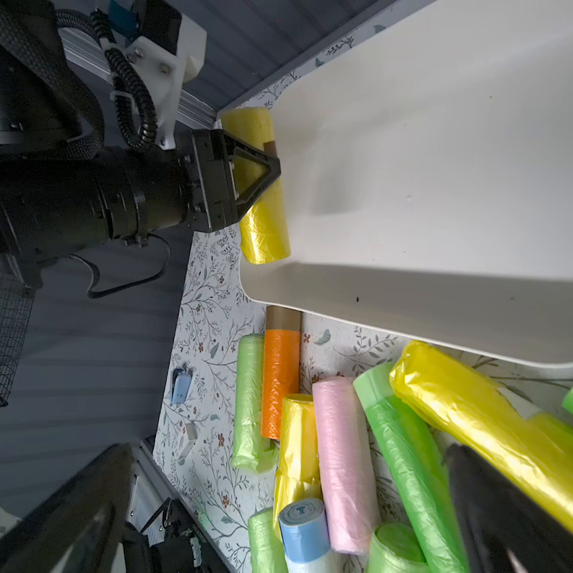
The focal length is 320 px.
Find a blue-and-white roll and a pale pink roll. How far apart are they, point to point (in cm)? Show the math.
Blue-and-white roll: pixel (302, 524), depth: about 28.3 cm
Pale pink roll: pixel (346, 468), depth: about 28.8 cm
Difference across the image: about 5.8 cm
Depth difference = 28.8 - 28.3 = 0.5 cm
Distance = sqrt(difference across the image^2 + depth difference^2) = sqrt(5.8^2 + 0.5^2) = 5.8 cm
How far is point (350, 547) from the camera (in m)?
0.270
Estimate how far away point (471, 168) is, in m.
0.288
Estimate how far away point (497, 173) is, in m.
0.272
